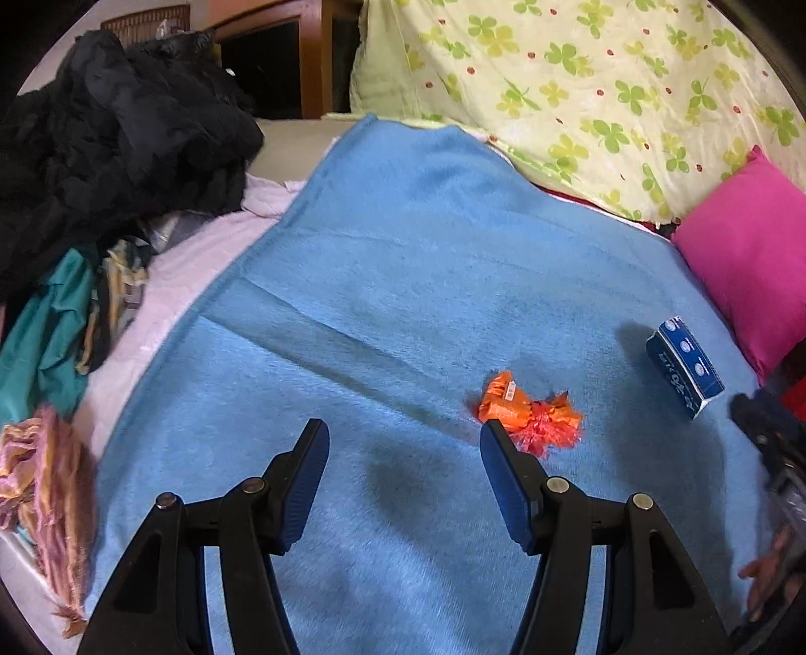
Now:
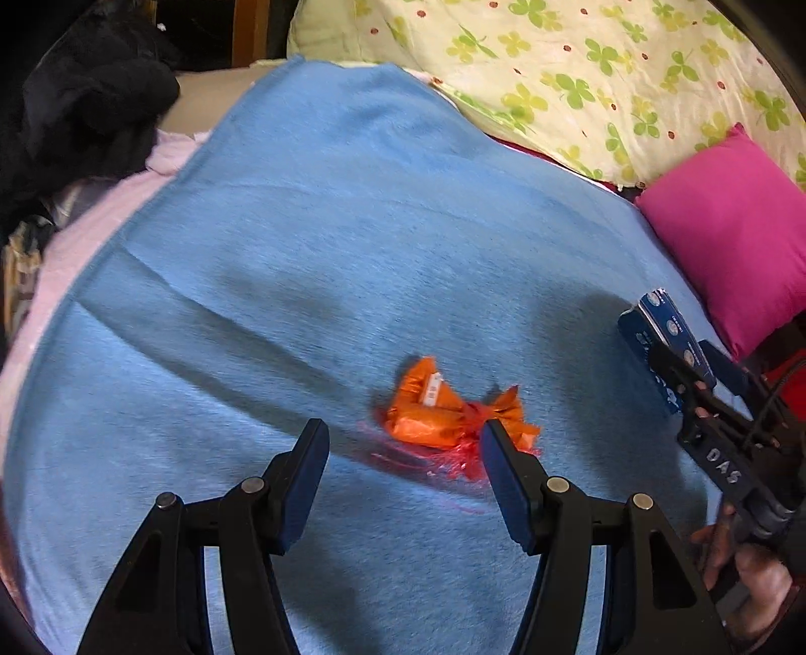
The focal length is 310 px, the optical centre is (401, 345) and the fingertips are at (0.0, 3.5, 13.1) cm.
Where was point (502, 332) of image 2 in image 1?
[556, 355]
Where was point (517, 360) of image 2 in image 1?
[568, 375]
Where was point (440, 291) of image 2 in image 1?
[511, 326]
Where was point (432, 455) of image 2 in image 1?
[509, 437]
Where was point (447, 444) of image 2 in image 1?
[522, 425]
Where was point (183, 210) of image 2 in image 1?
[296, 252]
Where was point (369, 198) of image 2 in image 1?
[452, 252]
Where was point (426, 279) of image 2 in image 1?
[501, 317]
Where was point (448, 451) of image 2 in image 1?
[523, 430]
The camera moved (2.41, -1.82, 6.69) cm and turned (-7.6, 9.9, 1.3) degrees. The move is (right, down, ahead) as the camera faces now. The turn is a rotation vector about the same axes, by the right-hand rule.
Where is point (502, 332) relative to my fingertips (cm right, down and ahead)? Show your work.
Match in image 1: (556, 355)
Lens distortion: small
Corrected for the turn = (556, 355) rotated by (7.6, -9.9, -1.3) degrees = (494, 312)
Parallax in y = 312 - 332 = -20 px
Pixels from centre = 312 - 345 = -33 px
Depth = (focal length · move down - pixels from centre · move ahead) / parallax = (310 · (-1.82) - (-33) · 6.69) / (-20) = (-564.2 - (-220.77)) / (-20) = -343.43 / (-20) = 17.2 cm
Right of the camera ≈ 5.8 cm
Down from the camera ≈ -0.7 cm
Offset = (right, down, depth) - fingertips = (5.8, -0.7, 17.2) - (0.0, 3.5, 13.1) = (5.8, -4.2, 4.1) cm
Between the fingers? no
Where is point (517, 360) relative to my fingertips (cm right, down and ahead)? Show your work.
Match in image 1: (568, 375)
Lens distortion: too large to triangulate
Depth ≈ 17.1 cm
Right of the camera ≈ 6.8 cm
Down from the camera ≈ 0.9 cm
Offset = (right, down, depth) - fingertips = (6.8, 0.9, 17.1) - (0.0, 3.5, 13.1) = (6.8, -2.6, 4.0) cm
Between the fingers? no
